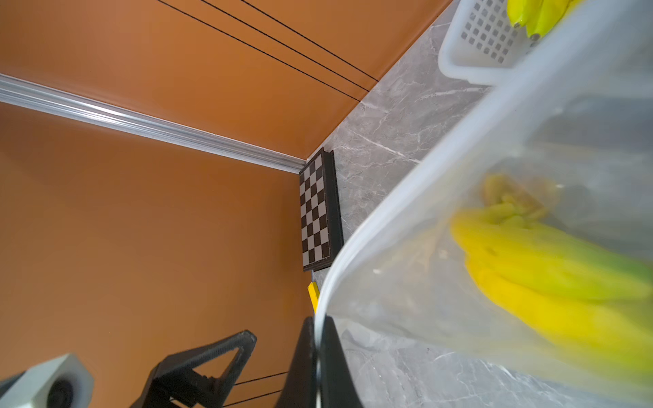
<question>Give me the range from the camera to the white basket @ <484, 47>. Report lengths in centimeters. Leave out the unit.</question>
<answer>30.8</answer>
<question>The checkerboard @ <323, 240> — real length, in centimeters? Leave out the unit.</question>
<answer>32.0</answer>
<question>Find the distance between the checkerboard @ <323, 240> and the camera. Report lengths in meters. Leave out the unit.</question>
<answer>0.610</answer>
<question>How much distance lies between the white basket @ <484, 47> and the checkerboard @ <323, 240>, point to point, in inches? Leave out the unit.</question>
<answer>18.6</answer>
